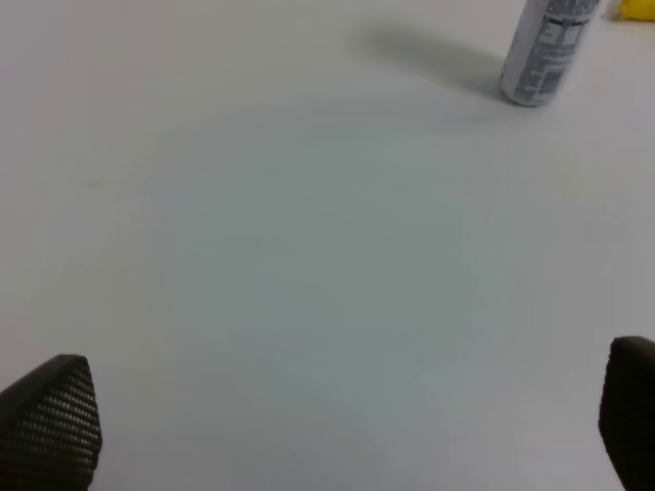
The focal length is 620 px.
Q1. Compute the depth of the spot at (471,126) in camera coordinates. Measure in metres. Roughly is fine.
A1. Somewhere near 0.48 m.

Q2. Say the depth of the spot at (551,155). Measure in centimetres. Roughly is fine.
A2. About 47 cm from the camera.

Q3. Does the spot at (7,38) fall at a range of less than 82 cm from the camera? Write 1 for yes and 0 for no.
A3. 1

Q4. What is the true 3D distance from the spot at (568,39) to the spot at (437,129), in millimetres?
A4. I get 108 mm.

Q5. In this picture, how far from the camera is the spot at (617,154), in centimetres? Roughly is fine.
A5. I'd estimate 47 cm.

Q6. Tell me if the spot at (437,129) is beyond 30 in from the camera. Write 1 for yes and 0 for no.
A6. 0

